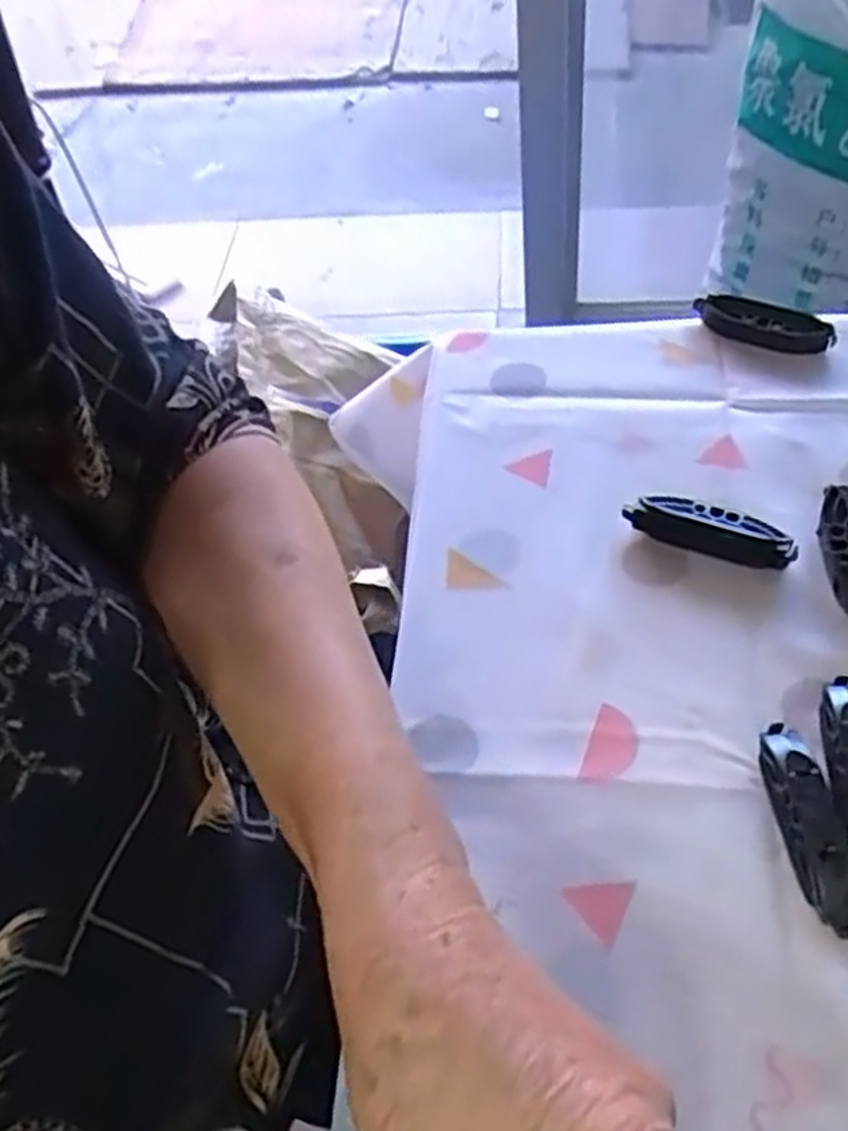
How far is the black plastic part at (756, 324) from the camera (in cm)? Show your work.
Edge pixels: (694, 308), (834, 343)
True span ≈ 8.5 cm
Apparent span = √((834 − 694)² + (343 − 308)²) = 144 px
Focal length ≈ 920 px
Depth = focal length × true span / apparent span = 920 × 8.5 / 144 = 54.3 cm
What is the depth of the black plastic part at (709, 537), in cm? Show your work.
Edge pixels: (625, 507), (797, 557)
True span ≈ 8.8 cm
Apparent span = √((797 − 625)² + (557 − 507)²) = 179 px
Depth = focal length × true span / apparent span = 920 × 8.8 / 179 = 45.2 cm
